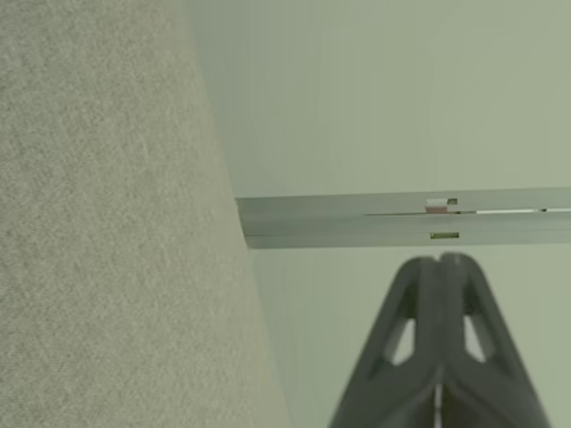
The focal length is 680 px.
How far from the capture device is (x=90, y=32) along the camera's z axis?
0.287 metres

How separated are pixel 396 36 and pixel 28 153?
50.2 cm

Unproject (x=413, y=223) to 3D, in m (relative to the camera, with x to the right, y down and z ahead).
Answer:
(0.151, 0.010, 0.784)

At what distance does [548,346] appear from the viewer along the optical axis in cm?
82.9

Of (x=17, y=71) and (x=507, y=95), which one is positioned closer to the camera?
(x=17, y=71)

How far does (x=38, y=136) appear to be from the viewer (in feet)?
0.823

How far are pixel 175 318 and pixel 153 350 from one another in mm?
27

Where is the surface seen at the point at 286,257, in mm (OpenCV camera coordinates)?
(4, 54, 852)

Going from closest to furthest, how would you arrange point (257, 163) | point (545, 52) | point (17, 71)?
point (17, 71), point (545, 52), point (257, 163)

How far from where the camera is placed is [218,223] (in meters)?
0.418

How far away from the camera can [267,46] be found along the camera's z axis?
716 mm

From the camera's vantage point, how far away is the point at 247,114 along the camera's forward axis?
0.760 m

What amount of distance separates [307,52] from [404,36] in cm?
10.2

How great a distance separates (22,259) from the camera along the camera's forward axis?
240mm

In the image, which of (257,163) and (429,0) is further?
(257,163)

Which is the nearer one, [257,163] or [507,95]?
[507,95]

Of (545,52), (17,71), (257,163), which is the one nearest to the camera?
(17,71)

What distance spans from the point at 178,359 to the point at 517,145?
1.610 feet

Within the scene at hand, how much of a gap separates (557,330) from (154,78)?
0.658 meters

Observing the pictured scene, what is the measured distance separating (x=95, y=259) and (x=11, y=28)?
8.9 centimetres

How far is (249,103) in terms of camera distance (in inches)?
29.64

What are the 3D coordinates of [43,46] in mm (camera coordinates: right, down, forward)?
(-83, -59, 257)

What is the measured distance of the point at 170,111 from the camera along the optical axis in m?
0.356
